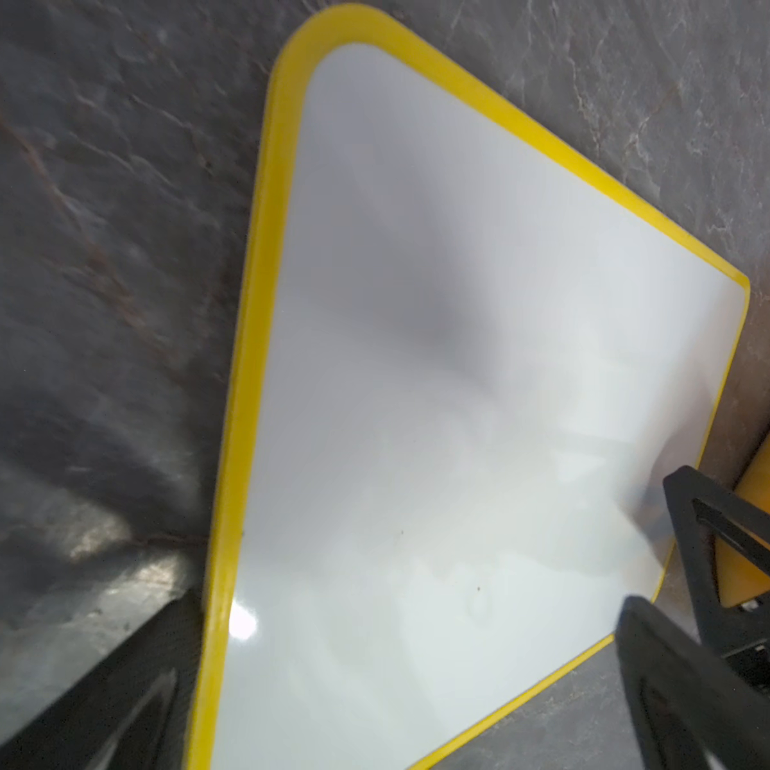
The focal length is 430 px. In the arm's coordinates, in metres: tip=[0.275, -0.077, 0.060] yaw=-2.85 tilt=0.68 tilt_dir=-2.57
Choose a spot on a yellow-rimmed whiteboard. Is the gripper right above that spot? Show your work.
Yellow-rimmed whiteboard: pixel (485, 338)
Where the gripper would land: (320, 537)
Gap right in the image ≈ 0.058 m
Gap up in the image ≈ 0.047 m
Image right, in the arm's axes = (cos(yaw), sin(yaw)) = (cos(-2.85), sin(-2.85)) = (-0.958, -0.287)
Image up, in the arm's axes = (-sin(yaw), cos(yaw)) = (0.287, -0.958)
Move = gap right × image right + gap up × image up = 0.058 × (-0.958, -0.287) + 0.047 × (0.287, -0.958) = (-0.042, -0.062) m
New position = tip + move = (0.275, -0.077) + (-0.042, -0.062) = (0.233, -0.139) m
Distance to move = √((-0.042)² + (-0.062)²) = 0.075 m
Lined up (within 0.02 m)? 0.075 ≥ 0.02, so no
